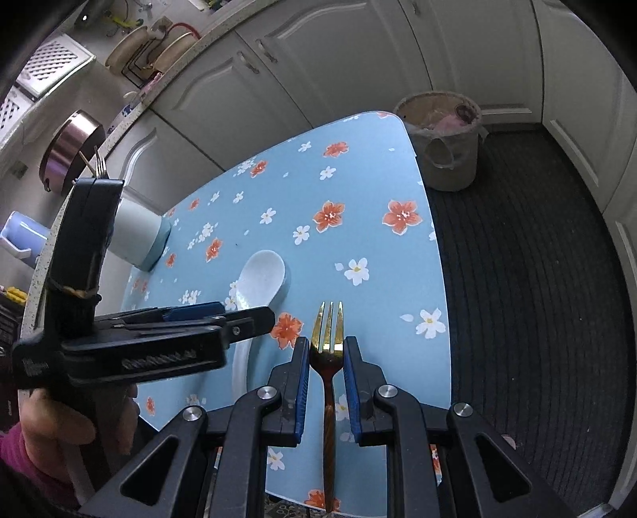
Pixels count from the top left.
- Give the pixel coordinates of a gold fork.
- (328, 338)
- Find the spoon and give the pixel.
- (260, 278)
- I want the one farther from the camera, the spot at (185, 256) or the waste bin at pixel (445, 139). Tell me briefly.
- the waste bin at pixel (445, 139)
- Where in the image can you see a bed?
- There isn't a bed in this view.
